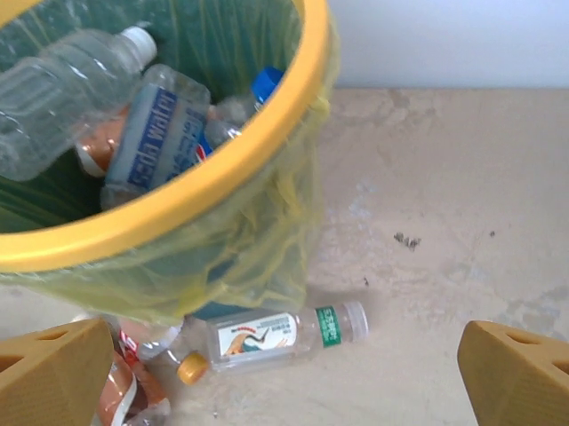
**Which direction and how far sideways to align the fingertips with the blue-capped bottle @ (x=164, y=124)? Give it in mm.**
93 mm to the left.

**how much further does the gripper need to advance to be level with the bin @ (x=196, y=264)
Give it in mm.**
88 mm.

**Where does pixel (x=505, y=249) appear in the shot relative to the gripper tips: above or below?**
Above.

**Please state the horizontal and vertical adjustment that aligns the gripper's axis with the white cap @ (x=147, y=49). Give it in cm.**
12.4 cm to the left, then 6.2 cm up.

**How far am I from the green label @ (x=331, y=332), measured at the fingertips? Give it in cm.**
27.8 cm.

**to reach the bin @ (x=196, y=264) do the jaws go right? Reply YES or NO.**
NO.

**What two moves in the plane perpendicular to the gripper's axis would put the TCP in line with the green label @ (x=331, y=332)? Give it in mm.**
46 mm to the right, then 196 mm down.

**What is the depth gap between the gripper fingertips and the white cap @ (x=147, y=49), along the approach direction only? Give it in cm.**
27.1 cm.

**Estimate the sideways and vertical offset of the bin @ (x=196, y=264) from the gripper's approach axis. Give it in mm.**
48 mm to the left, then 40 mm down.

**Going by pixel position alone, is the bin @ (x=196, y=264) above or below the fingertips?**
Above.

